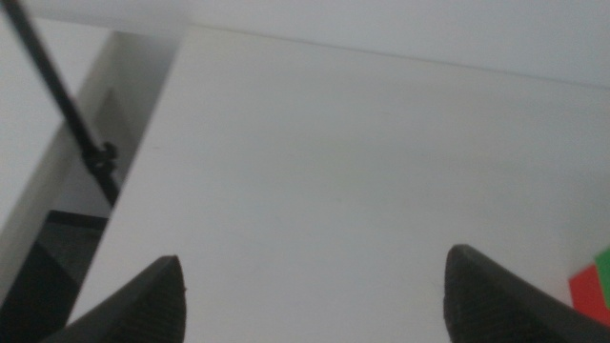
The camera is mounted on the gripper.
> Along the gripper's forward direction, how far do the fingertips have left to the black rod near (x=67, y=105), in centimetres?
Around 34.8 cm to go.
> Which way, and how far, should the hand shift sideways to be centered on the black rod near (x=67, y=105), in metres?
Close to 0.250 m left.
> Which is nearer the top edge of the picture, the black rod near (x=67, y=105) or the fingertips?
The black rod near (x=67, y=105) is nearer the top of the picture than the fingertips.
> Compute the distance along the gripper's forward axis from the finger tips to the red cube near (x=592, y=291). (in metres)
About 0.238 m.
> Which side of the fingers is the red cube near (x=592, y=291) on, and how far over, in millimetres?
Something like 271 mm right.
